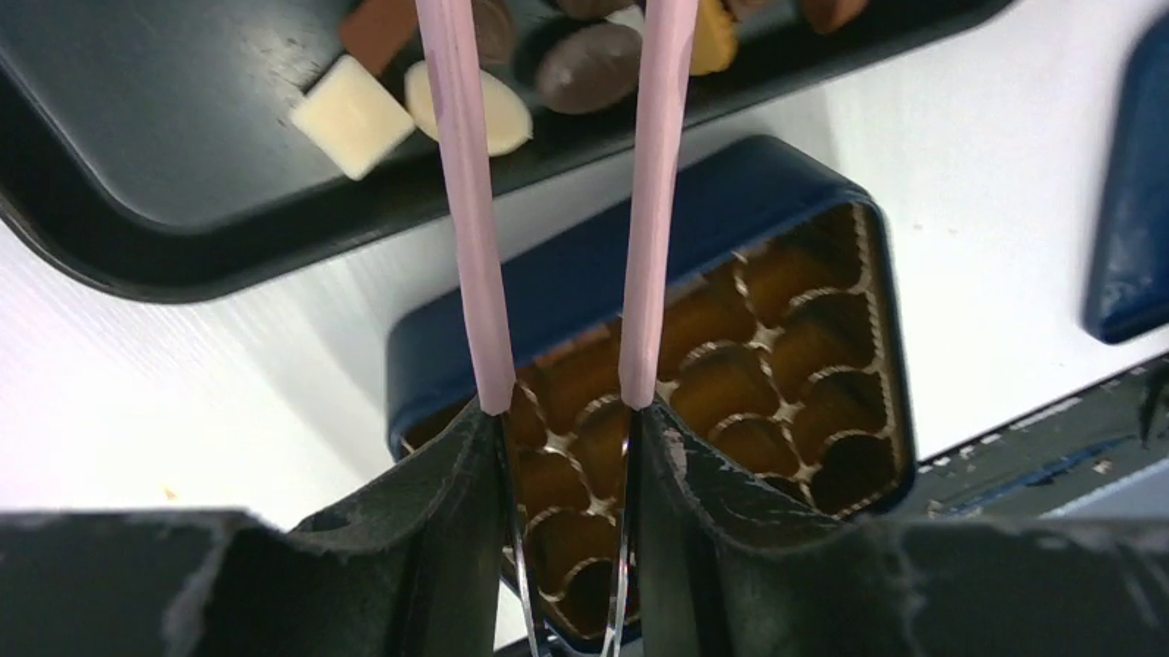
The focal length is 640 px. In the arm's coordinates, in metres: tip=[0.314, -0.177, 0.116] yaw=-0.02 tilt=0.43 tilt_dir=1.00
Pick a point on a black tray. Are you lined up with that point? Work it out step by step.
Black tray: pixel (132, 66)
Spot straight below the gripper: (504, 224)
Offset right in the image: about -0.106 m
Offset up in the image: about 0.062 m
Image right, in the arm's axes = (cos(yaw), sin(yaw)) = (cos(-0.02), sin(-0.02)) = (1.000, -0.020)
Image up, in the arm's axes = (-sin(yaw), cos(yaw)) = (0.020, 1.000)
Move = offset right * image right + offset up * image up = -0.106 * (1.000, -0.020) + 0.062 * (0.020, 1.000) = (-0.105, 0.064) m
Goal = tip + move = (0.314, -0.177) + (-0.105, 0.064) = (0.209, -0.113) m
Length of the move = sqrt((-0.105)^2 + 0.064^2) = 0.123 m
Lined up (within 0.02 m)? 0.123 >= 0.02, so no
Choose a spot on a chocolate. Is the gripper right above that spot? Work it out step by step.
Chocolate: pixel (591, 65)
Spot straight below the gripper: (504, 224)
Offset right in the image: about 0.028 m
Offset up in the image: about 0.059 m
Image right, in the arm's axes = (cos(yaw), sin(yaw)) = (cos(-0.02), sin(-0.02)) = (1.000, -0.020)
Image up, in the arm's axes = (-sin(yaw), cos(yaw)) = (0.020, 1.000)
Move = offset right * image right + offset up * image up = 0.028 * (1.000, -0.020) + 0.059 * (0.020, 1.000) = (0.029, 0.058) m
Goal = tip + move = (0.314, -0.177) + (0.029, 0.058) = (0.343, -0.119) m
Length of the move = sqrt(0.029^2 + 0.058^2) = 0.065 m
Lined up (within 0.02 m)? 0.065 >= 0.02, so no
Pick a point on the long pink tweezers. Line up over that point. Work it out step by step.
Long pink tweezers: pixel (451, 59)
Spot straight below the gripper: (504, 224)
Offset right in the image: about -0.022 m
Offset up in the image: about 0.078 m
Image right, in the arm's axes = (cos(yaw), sin(yaw)) = (cos(-0.02), sin(-0.02)) = (1.000, -0.020)
Image up, in the arm's axes = (-sin(yaw), cos(yaw)) = (0.020, 1.000)
Move = offset right * image right + offset up * image up = -0.022 * (1.000, -0.020) + 0.078 * (0.020, 1.000) = (-0.020, 0.078) m
Goal = tip + move = (0.314, -0.177) + (-0.020, 0.078) = (0.294, -0.099) m
Length of the move = sqrt((-0.020)^2 + 0.078^2) = 0.081 m
Lined up before moving (within 0.02 m)? 0.081 >= 0.02, so no
